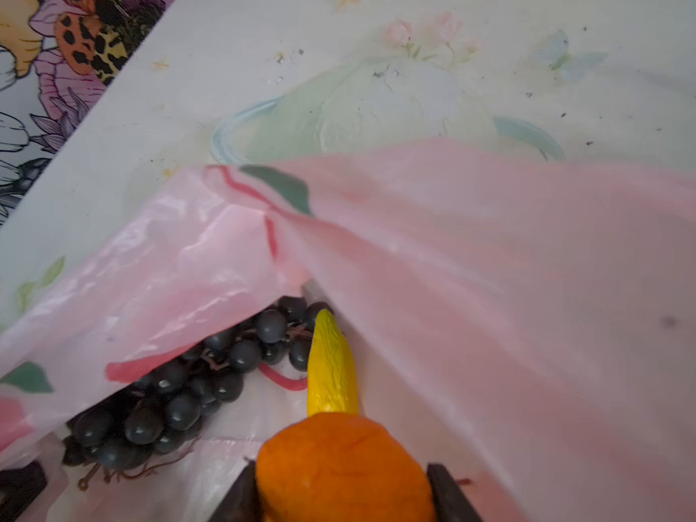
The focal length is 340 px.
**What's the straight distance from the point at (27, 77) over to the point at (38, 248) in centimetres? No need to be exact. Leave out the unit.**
19

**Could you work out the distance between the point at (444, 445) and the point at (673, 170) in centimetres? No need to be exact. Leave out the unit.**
20

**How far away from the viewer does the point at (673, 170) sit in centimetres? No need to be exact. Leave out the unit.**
21

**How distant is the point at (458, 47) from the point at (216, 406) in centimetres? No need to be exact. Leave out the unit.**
30

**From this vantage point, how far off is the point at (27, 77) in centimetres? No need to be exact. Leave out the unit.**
37

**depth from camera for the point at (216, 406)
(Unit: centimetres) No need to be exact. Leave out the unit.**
19

